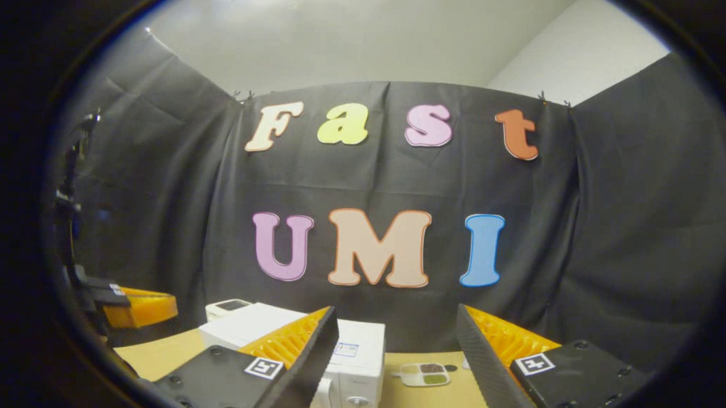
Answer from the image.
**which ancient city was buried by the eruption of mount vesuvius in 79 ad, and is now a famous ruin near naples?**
that was pompeii, which was buried in ash when vesuvius erupted.

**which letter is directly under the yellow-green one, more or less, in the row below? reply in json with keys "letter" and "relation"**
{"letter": "M", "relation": "under the yellow-green letter"}

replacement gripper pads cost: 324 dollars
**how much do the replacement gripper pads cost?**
the replacement gripper pads cost 324 dollars.

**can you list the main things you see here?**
there are colourful letters, black curtains, a white boxy object, a tan tabletop and black and orange gripper fingers with square markers.

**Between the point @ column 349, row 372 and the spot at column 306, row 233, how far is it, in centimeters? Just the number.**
62.0

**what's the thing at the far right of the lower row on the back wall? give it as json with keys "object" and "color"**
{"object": "letter I", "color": "blue"}

